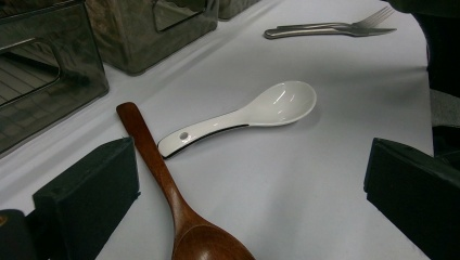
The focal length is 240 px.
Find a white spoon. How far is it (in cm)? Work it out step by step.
Pixel: (284, 103)
Endpoints: (158, 145), (315, 93)
Span in the image = √((315 - 158)² + (145 - 93)²) = 165 px
True span ≈ 13.3 cm
Distance from the camera = focal length × true span / span in the image = 240 × 13.3 / 165 = 19.3 cm
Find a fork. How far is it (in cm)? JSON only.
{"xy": [378, 17], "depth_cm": 39.5}
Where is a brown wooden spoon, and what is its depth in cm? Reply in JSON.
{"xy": [203, 242], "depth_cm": 12.0}
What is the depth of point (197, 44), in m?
0.277
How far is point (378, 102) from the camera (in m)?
0.238
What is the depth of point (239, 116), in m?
0.185
